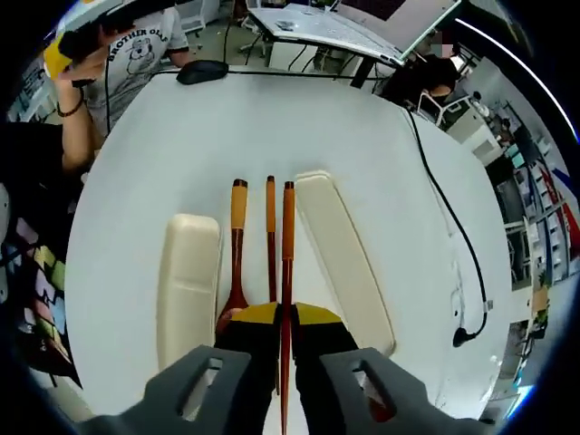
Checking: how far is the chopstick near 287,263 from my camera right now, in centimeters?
It's about 13.6cm away.

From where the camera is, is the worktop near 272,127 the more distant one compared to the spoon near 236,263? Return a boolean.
True

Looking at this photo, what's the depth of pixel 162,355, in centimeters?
Somewhere near 11.6cm.

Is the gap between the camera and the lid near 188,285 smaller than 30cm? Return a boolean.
True

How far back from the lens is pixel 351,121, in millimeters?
Its depth is about 283mm.

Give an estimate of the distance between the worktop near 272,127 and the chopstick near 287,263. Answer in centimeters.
I get 18.7cm.

